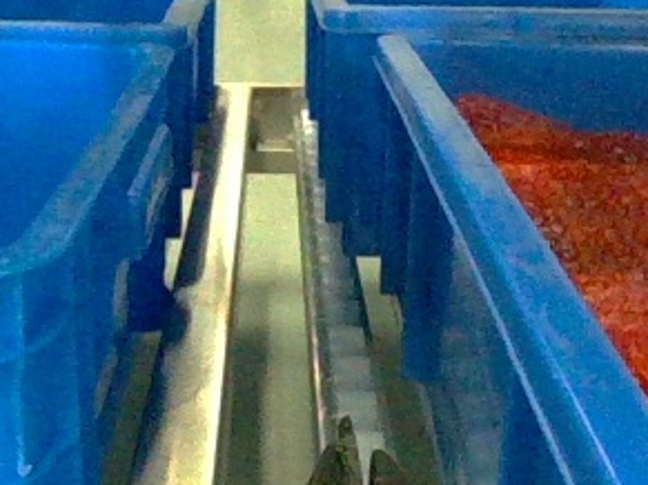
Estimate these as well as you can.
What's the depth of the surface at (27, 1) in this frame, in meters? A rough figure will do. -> Maybe 0.95 meters.
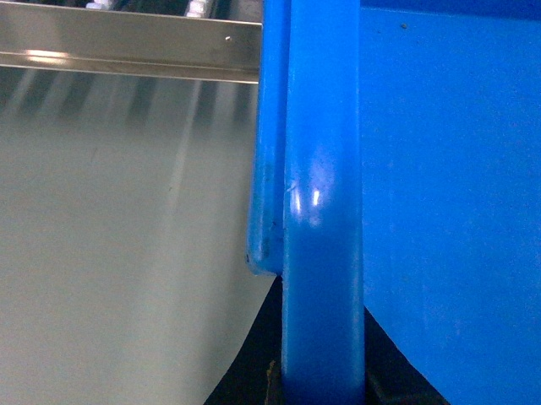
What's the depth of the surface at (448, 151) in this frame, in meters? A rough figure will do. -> Maybe 0.24 meters.
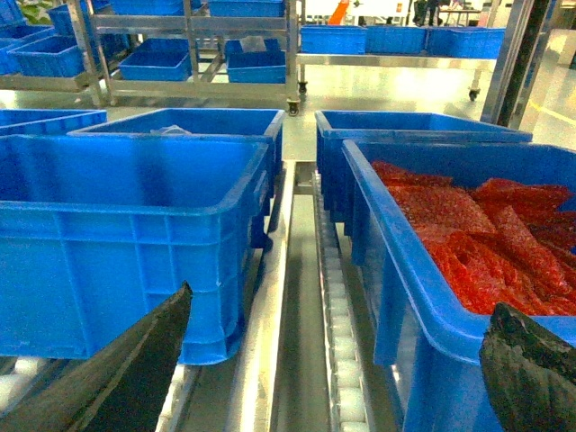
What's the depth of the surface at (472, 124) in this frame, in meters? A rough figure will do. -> Maybe 0.80 meters.
